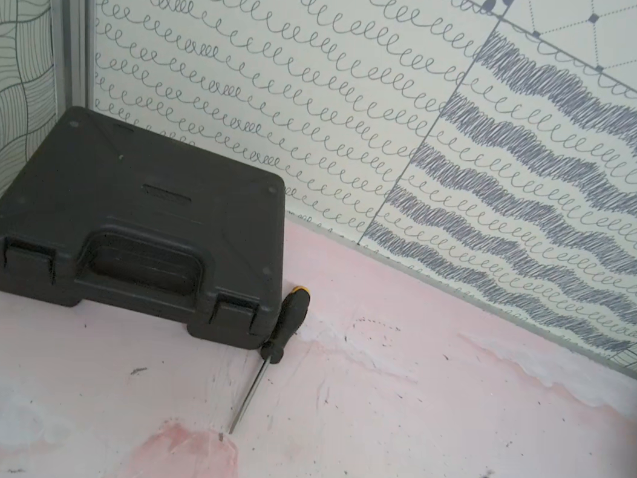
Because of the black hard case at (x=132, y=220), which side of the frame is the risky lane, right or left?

left

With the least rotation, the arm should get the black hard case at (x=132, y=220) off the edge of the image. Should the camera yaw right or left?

right

